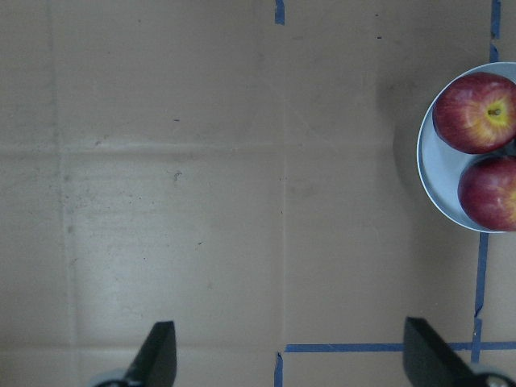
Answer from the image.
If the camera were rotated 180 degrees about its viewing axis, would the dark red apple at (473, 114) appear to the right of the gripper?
no
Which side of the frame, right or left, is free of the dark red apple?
left
